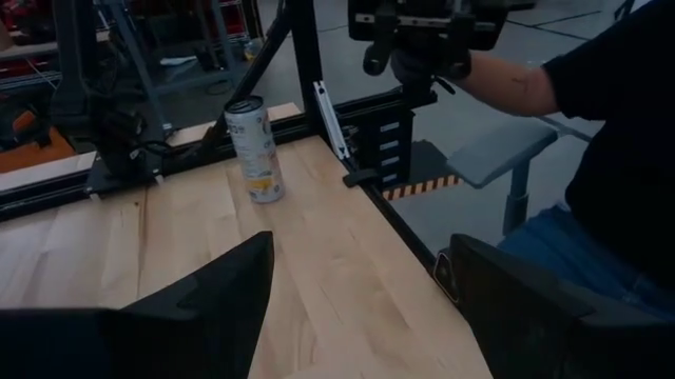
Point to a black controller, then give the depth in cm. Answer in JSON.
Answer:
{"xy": [422, 26], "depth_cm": 36.0}

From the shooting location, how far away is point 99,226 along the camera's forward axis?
53.0cm

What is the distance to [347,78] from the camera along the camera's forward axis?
118.84 inches

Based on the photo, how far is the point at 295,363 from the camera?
337mm

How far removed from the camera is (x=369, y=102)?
0.745m

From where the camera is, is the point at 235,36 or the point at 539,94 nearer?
the point at 539,94

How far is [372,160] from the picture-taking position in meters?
0.779

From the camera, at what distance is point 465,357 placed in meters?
0.329

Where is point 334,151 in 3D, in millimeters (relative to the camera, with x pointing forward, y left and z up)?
(648, 10, 79)

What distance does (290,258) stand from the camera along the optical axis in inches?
17.62

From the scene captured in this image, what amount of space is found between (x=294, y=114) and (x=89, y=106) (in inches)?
14.88

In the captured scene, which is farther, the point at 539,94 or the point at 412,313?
the point at 539,94

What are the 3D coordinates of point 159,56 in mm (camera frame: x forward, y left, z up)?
(2579, 1372, 1041)

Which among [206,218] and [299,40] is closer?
[206,218]

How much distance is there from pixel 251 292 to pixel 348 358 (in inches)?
11.52

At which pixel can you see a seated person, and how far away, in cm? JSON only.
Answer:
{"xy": [622, 158], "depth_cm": 49.0}

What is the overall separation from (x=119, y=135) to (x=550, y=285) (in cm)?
64.6

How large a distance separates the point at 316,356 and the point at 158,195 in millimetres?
408

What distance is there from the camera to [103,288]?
432mm
